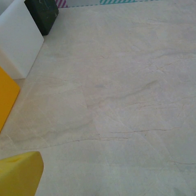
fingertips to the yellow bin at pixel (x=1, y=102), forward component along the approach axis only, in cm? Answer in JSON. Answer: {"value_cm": 10.0}
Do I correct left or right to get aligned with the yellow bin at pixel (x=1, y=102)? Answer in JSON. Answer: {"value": "left"}
